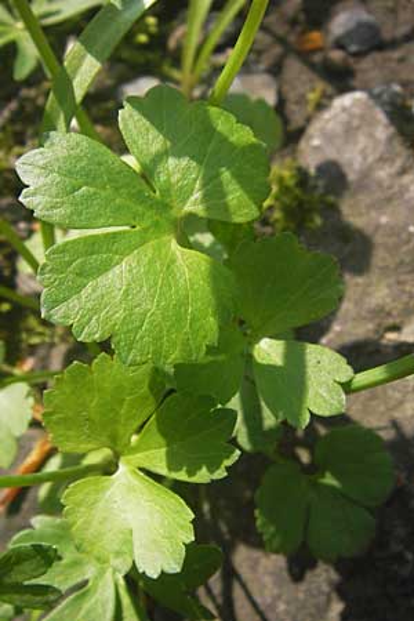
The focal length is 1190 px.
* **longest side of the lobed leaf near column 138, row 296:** 1.7 inches
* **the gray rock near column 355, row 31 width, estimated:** 0.7 inches
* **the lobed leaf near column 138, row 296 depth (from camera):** 10.6 inches
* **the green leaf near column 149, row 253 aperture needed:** 2.4 inches
